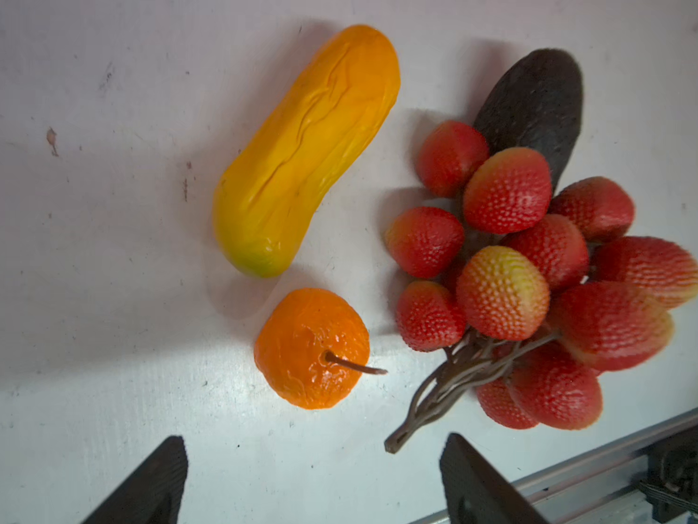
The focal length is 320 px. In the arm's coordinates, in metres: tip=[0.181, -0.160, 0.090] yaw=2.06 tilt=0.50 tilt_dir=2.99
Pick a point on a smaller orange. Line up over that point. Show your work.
Smaller orange: at (313, 324)
Going straight down, the gripper lands at: (267, 387)
Offset right in the picture ≈ 0.020 m
Offset up in the picture ≈ 0.028 m
Picture right, in the arm's axes = (cos(yaw), sin(yaw)) = (cos(2.06), sin(2.06)) = (-0.470, 0.883)
Picture up, in the arm's axes = (-sin(yaw), cos(yaw)) = (-0.883, -0.470)
Move = offset right · picture right + offset up · picture up = 0.020 · (-0.470, 0.883) + 0.028 · (-0.883, -0.470) = (-0.034, 0.005) m
Target = tip + move = (0.181, -0.160) + (-0.034, 0.005) = (0.147, -0.155) m
Distance to move = √((-0.034)² + 0.005²) = 0.034 m
Lined up already (within 0.02 m)? 0.034 ≥ 0.02, so no
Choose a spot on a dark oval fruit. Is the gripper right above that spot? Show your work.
Dark oval fruit: at (529, 114)
Going straight down, the gripper lands at: (267, 387)
Offset right in the picture ≈ 0.137 m
Offset up in the picture ≈ 0.124 m
Picture right, in the arm's axes = (cos(yaw), sin(yaw)) = (cos(2.06), sin(2.06)) = (-0.470, 0.883)
Picture up, in the arm's axes = (-sin(yaw), cos(yaw)) = (-0.883, -0.470)
Move = offset right · picture right + offset up · picture up = 0.137 · (-0.470, 0.883) + 0.124 · (-0.883, -0.470) = (-0.174, 0.063) m
Target = tip + move = (0.181, -0.160) + (-0.174, 0.063) = (0.007, -0.097) m
Distance to move = √((-0.174)² + 0.063²) = 0.185 m
Lined up (within 0.02 m)? 0.185 ≥ 0.02, so no
